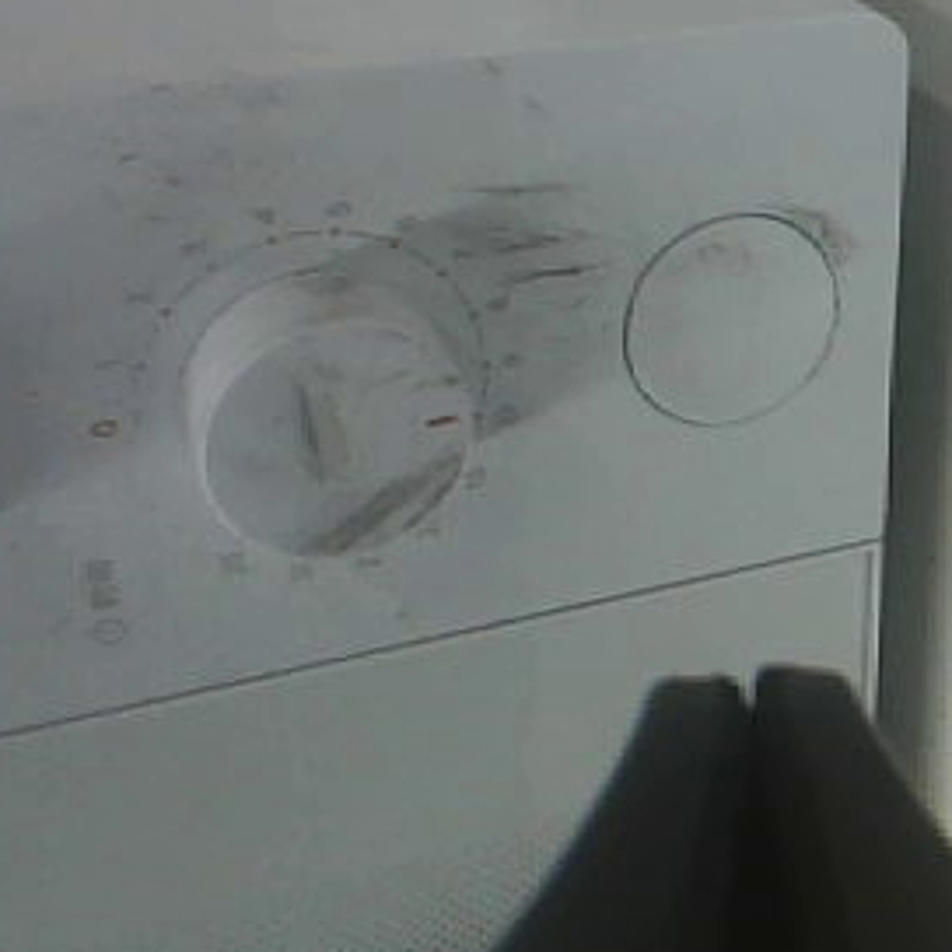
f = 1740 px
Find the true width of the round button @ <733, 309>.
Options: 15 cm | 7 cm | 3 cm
3 cm
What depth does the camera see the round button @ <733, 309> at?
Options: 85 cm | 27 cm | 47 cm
27 cm
